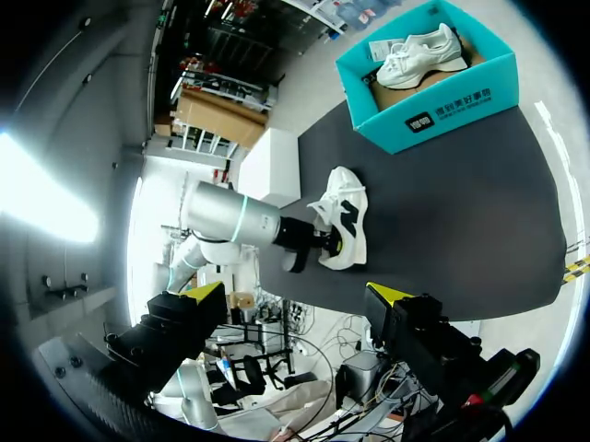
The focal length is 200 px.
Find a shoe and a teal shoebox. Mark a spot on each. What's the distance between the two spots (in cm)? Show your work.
Shoe: pixel (341, 207), depth ≈ 48.7 cm
Teal shoebox: pixel (390, 131), depth ≈ 35.0 cm
Gap in the image plane ≈ 17.9 cm
Depth gap = 48.7 − 35.0 = 13.7 cm
Distance = √(gap in the image plane² + depth gap²) = √(17.9² + 13.7²) = 22.5 cm
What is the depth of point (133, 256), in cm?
330.1
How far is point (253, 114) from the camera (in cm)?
320.5
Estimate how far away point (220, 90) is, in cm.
270.8
